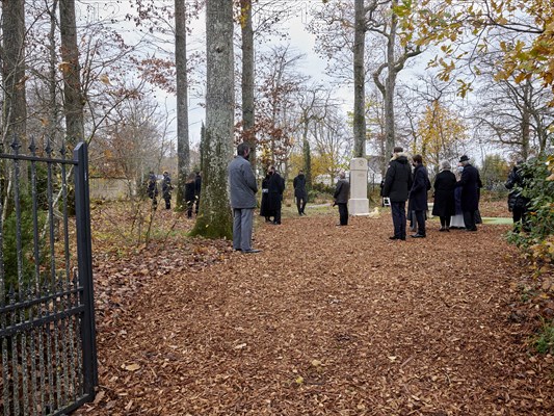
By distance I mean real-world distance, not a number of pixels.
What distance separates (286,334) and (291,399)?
0.96 meters

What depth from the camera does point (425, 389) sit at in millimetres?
3117

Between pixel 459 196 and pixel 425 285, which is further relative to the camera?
pixel 459 196

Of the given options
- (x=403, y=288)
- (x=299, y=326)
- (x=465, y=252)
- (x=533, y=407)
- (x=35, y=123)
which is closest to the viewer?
(x=533, y=407)

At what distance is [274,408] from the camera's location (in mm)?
2960

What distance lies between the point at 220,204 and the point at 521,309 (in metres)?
5.26

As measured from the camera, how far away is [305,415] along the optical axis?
2.88 metres

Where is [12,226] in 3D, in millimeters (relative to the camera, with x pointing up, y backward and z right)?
(-143, -3257, -2073)

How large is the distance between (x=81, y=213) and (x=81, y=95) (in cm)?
444

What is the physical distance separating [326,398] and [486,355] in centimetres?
155

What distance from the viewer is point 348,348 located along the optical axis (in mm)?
3692

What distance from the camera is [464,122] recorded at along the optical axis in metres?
33.7

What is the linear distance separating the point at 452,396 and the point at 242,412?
1570 mm

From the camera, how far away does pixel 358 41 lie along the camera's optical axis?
1706 cm

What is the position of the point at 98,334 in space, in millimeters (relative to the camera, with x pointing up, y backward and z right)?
(-1228, -4011, -1737)

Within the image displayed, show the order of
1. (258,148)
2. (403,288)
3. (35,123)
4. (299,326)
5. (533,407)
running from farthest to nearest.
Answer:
(258,148) → (35,123) → (403,288) → (299,326) → (533,407)

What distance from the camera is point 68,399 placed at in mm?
2928

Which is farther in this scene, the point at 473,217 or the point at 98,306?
the point at 473,217

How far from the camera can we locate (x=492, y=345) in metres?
3.63

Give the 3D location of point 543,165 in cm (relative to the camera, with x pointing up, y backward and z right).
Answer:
(63, -596, 395)

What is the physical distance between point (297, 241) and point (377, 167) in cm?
5191

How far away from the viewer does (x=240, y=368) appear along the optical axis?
136 inches

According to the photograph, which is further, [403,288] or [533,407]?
[403,288]
